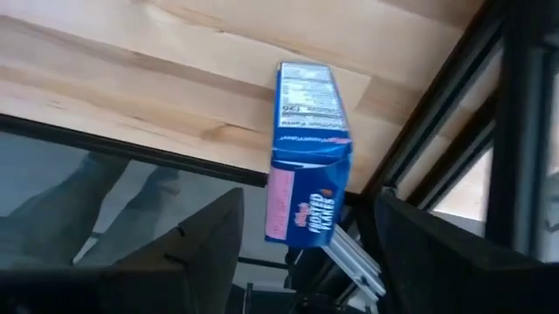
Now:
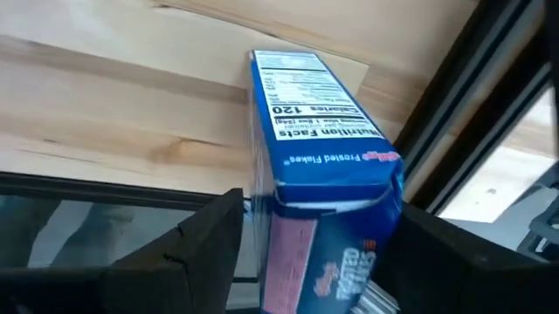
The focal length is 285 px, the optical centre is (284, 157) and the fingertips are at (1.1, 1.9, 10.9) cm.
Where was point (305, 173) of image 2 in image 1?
[290, 145]
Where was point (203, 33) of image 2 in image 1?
[247, 49]
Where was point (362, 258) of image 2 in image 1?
[325, 203]
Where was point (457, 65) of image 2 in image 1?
[446, 80]
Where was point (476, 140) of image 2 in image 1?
[466, 143]
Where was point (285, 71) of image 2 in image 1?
[298, 81]
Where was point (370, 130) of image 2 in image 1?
[341, 125]
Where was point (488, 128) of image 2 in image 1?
[477, 134]
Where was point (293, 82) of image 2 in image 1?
[301, 89]
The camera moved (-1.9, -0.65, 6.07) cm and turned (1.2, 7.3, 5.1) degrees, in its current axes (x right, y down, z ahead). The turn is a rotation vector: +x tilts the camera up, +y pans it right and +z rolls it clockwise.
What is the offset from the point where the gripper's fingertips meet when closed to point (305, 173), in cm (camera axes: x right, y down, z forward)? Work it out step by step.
Match in image 1: (290, 145)
Lens distortion: small
Corrected for the turn = (290, 145) rotated by (-1.2, -7.3, -5.1) degrees = (253, 152)
Disparity in x = 253 - 305 = -52 px
Pixels from centre = 253 - 284 = -31 px
Depth = (focal length * move right - pixels from centre * move ahead) / disparity = (285 * (-1.9) - (-31) * 6.07) / (-52) = (-541.5 - (-188.17)) / (-52) = -353.33 / (-52) = 6.8 cm
Right of the camera = (x - centre x) * depth / focal length = (305 - 284) * 6.8 / 285 = 0.5 cm
Down from the camera = (y - centre y) * depth / focal length = (173 - 157) * 6.8 / 285 = 0.4 cm
Offset = (right, down, depth) - fingertips = (0.5, 0.4, 6.8) - (1.1, 1.9, 10.9) = (-0.6, -1.5, -4.1) cm
Would the fingertips close on that exact spot? no
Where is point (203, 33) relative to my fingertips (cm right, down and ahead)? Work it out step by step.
Match in image 1: (247, 49)
Lens distortion: small
Corrected for the turn = (247, 49) rotated by (-1.2, -7.3, -5.1) degrees = (200, 58)
Disparity in y = 58 - 33 = 25 px
Pixels from centre = 58 - 157 = -99 px
Depth = (focal length * move down - pixels from centre * move ahead) / disparity = (285 * (-0.65) - (-99) * 6.07) / 25 = (-185.25 - (-600.93)) / 25 = 415.68 / 25 = 16.6 cm
Right of the camera = (x - centre x) * depth / focal length = (203 - 284) * 16.6 / 285 = -4.7 cm
Down from the camera = (y - centre y) * depth / focal length = (33 - 157) * 16.6 / 285 = -7.2 cm
Offset = (right, down, depth) - fingertips = (-4.7, -7.2, 16.6) - (1.1, 1.9, 10.9) = (-5.8, -9.1, 5.7) cm
Would the fingertips close on that exact spot? no
